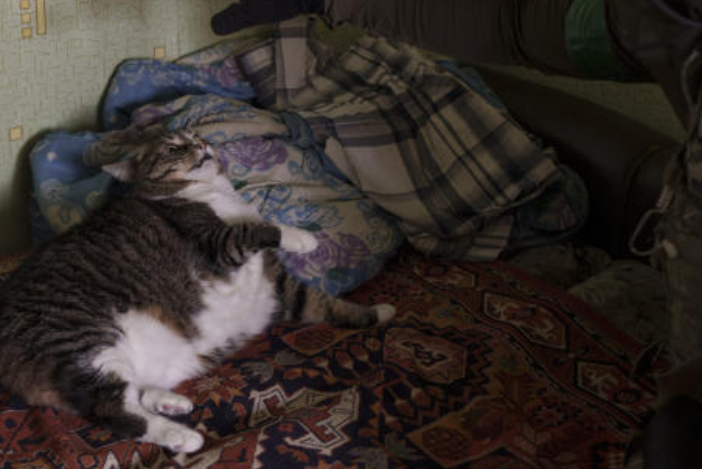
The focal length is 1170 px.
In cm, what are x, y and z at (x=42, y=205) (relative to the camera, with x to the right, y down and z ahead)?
(-67, -6, 259)

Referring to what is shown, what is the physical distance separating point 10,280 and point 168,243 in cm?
31

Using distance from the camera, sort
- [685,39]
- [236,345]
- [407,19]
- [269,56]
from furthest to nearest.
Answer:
[269,56] → [236,345] → [407,19] → [685,39]

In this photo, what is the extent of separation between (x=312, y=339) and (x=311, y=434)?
1.19ft

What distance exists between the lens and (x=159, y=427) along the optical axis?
204 centimetres

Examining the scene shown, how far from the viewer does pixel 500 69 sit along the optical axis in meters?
2.99

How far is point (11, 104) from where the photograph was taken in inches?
102

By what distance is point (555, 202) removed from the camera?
2.56 metres

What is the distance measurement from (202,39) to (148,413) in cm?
105

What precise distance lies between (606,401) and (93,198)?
1190 millimetres

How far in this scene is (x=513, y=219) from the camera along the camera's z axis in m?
2.57

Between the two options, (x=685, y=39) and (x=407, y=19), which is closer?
(x=685, y=39)

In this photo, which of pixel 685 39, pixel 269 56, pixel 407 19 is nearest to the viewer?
pixel 685 39

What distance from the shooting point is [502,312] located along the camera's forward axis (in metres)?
2.31

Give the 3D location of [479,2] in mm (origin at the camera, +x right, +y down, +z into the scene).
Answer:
(208, -376, 1891)

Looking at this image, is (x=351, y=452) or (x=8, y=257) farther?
(x=8, y=257)

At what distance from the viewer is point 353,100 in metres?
2.68

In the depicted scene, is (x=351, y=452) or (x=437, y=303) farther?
(x=437, y=303)

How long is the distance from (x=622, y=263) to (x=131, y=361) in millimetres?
1042

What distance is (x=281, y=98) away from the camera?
273cm

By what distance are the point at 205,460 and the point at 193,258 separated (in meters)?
0.56

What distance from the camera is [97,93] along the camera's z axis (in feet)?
8.88

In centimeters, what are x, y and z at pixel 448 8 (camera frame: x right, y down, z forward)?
(16, -37, 191)
